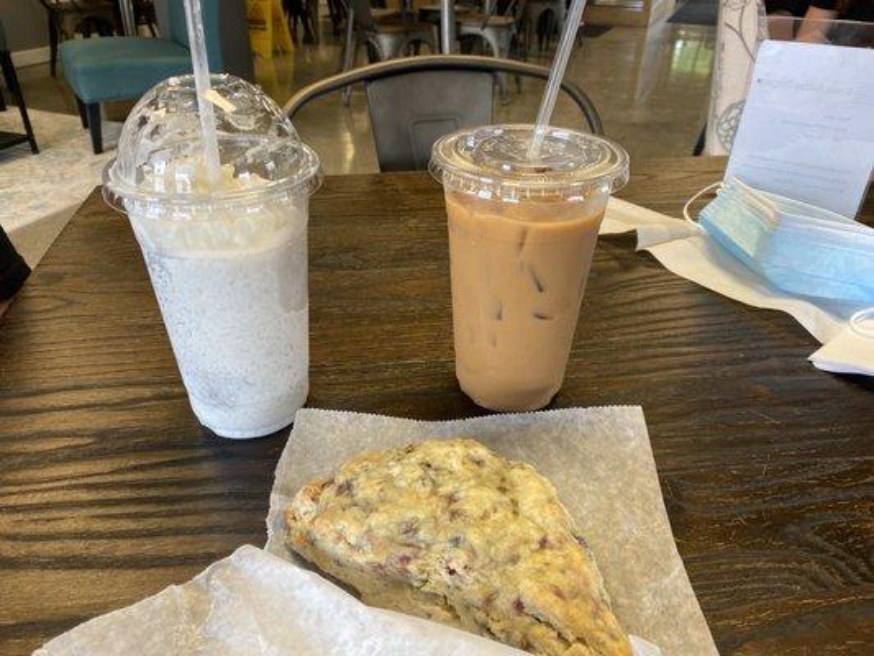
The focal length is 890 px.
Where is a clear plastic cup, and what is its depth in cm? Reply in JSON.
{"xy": [225, 246], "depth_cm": 41.3}
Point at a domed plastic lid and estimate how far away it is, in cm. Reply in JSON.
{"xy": [179, 146], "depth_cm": 42.8}
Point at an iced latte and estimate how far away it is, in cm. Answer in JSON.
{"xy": [520, 255], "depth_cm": 43.7}
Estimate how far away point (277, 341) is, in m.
0.442
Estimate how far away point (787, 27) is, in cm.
60.7
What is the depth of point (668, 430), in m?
0.461
